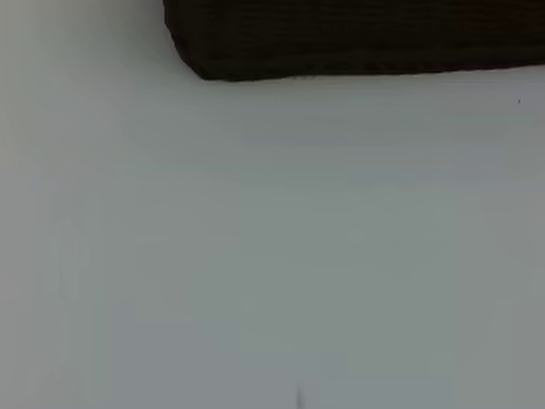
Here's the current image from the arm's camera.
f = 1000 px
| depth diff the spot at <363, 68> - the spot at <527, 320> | 9 centimeters |
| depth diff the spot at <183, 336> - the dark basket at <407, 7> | -7 centimeters |
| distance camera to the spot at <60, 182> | 49 centimeters |
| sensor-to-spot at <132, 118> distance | 52 centimeters |
